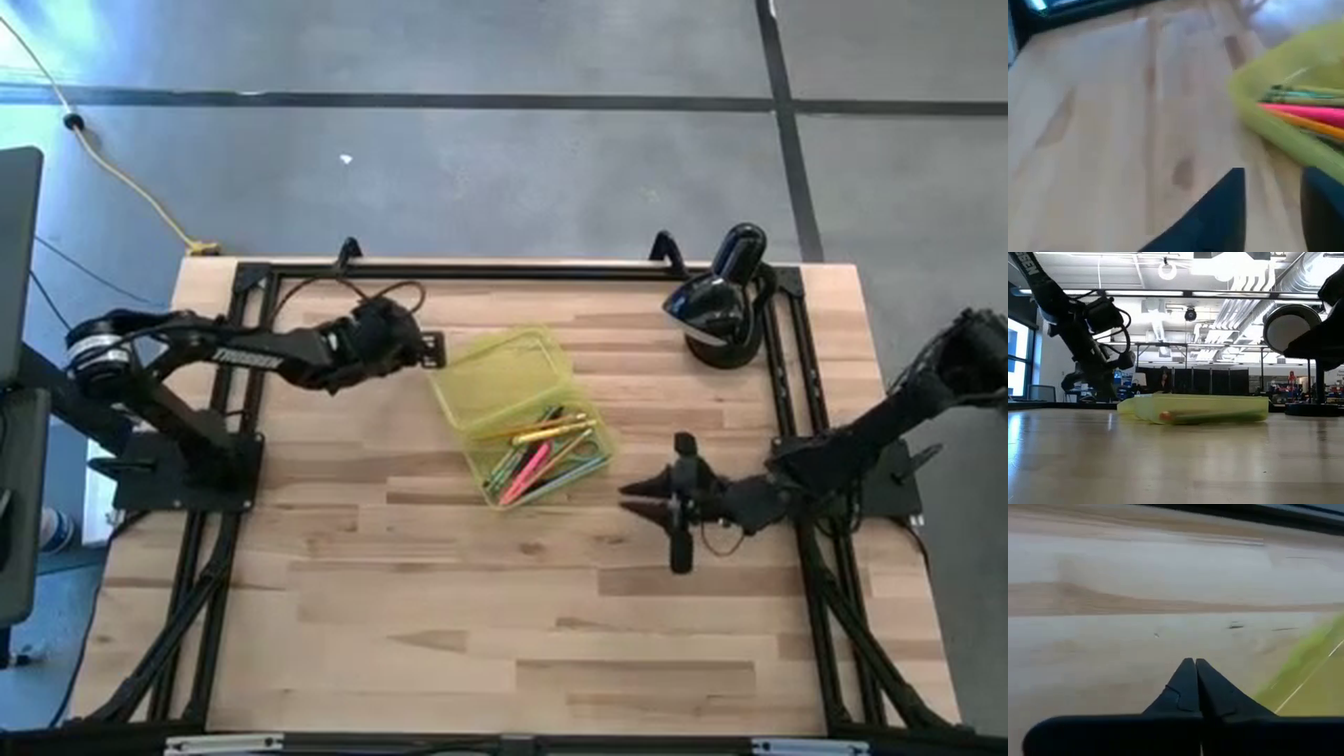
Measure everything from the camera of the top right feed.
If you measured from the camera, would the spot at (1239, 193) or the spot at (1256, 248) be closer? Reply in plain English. It's the spot at (1239, 193).
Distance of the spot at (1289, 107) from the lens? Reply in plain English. Looks like 26.9 cm.
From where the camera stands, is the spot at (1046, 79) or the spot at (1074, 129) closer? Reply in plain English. It's the spot at (1074, 129).
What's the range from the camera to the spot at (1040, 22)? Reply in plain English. I'd say 64.2 cm.
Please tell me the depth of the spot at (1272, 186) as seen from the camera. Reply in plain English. Approximately 23.8 cm.
